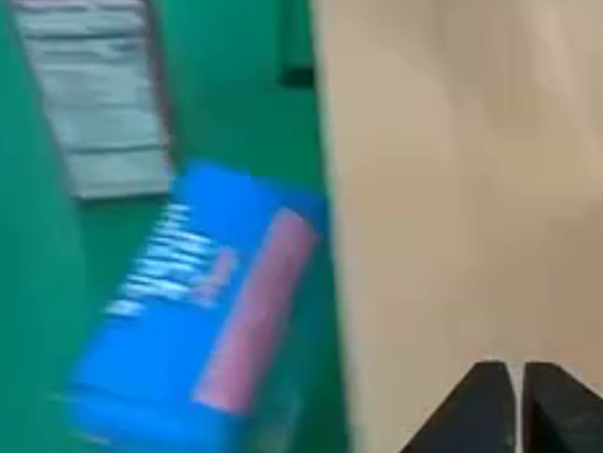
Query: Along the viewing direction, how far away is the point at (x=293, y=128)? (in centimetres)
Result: The point at (x=293, y=128) sits about 39.3 centimetres away.
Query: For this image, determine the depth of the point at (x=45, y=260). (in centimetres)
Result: 35.1 centimetres from the camera.
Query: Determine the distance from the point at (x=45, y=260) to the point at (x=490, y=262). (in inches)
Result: roughly 8.5 inches
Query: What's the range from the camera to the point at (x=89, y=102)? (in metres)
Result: The point at (x=89, y=102) sits about 0.313 metres away.
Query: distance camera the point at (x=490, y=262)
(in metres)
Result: It's 0.187 metres away.
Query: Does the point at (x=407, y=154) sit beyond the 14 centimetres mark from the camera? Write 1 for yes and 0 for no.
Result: 1
